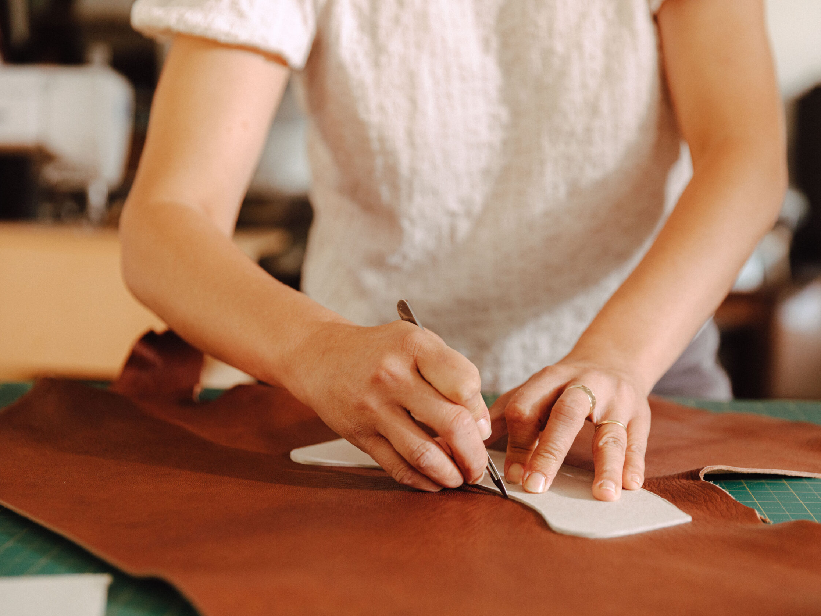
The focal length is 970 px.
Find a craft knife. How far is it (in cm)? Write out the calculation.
Pixel: (489, 462)
Edge pixels: (401, 300), (508, 498)
Span in pixels = √((508 − 401)² + (498 − 300)²) = 225 px
Real span ≈ 13.0 cm
Distance = focal length × real span / span in pixels = 970 × 13.0 / 225 = 56.0 cm
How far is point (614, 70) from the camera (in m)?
0.749
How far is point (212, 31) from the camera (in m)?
0.673
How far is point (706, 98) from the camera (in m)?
0.716
